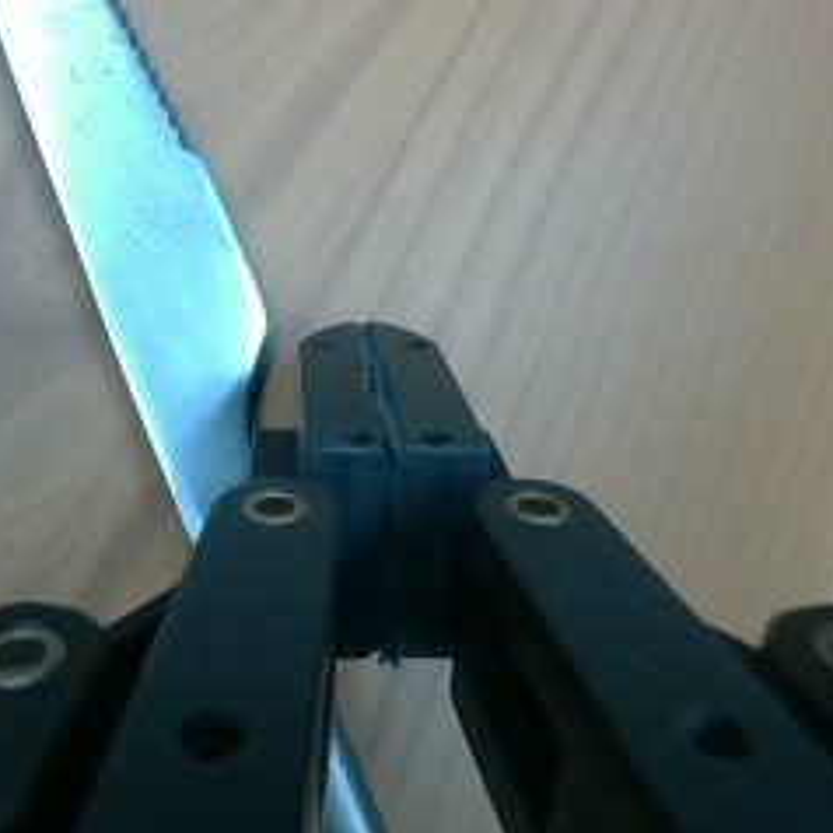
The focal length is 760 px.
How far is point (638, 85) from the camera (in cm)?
12.6
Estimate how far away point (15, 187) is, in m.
0.104
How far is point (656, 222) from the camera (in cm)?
12.5
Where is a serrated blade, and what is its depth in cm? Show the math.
Location: (145, 225)
Endpoints: (84, 273), (225, 221)
Apparent size = √((225 − 84)² + (273 − 221)²) = 150 px
Actual size ≈ 2.1 cm
Depth = focal length × actual size ÷ apparent size = 760 × 2.1 ÷ 150 = 10.6 cm
